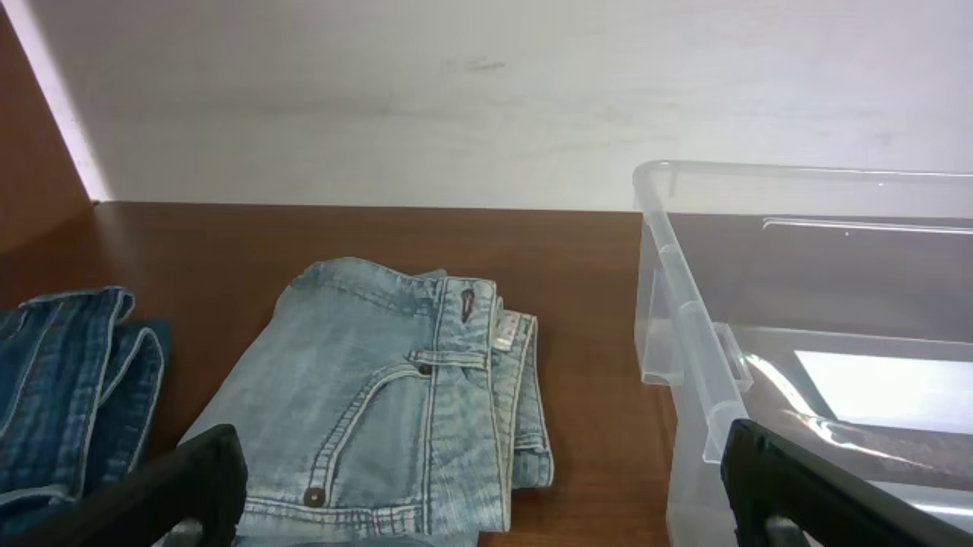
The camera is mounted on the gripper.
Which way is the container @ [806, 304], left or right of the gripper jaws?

The container is positioned to the gripper's right.

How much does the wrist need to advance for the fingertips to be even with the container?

The approach depth from the fingertips to the container is about 10.4in.

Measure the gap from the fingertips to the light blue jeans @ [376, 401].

Distance from the claw tips to the light blue jeans @ [376, 401] is estimated at 8.5in.

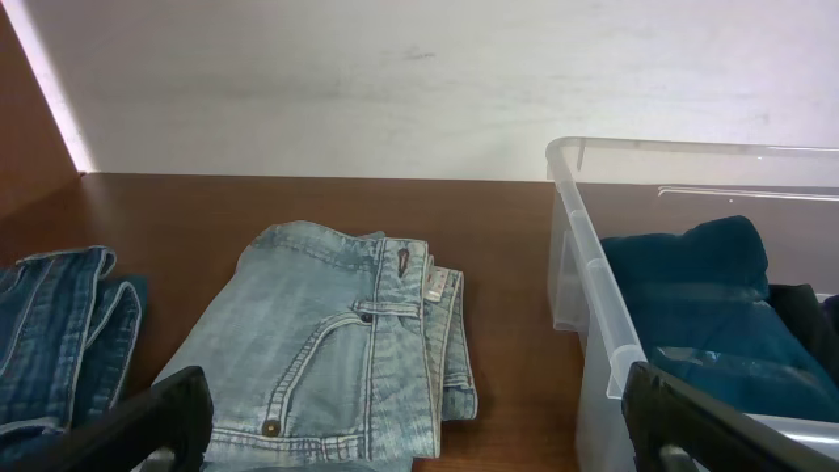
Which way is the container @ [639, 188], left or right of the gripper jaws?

The container is positioned to the gripper's right.

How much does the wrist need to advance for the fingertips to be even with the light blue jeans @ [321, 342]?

The approach depth from the fingertips to the light blue jeans @ [321, 342] is about 6.4in.

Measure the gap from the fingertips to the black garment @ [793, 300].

Distance from the claw tips to the black garment @ [793, 300] is estimated at 11.1in.

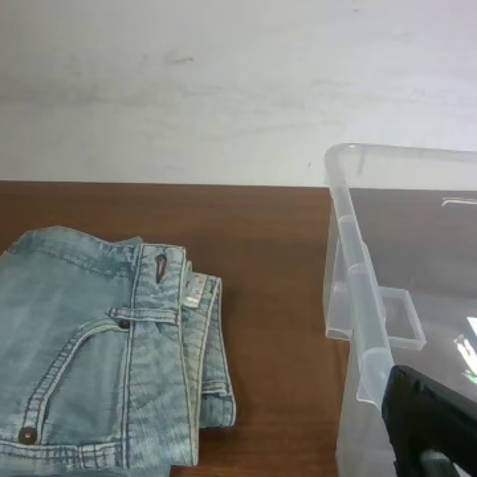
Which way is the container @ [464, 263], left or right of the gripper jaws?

The container is positioned to the gripper's right.

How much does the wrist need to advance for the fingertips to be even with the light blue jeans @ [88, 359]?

The approach depth from the fingertips to the light blue jeans @ [88, 359] is about 6.0in.

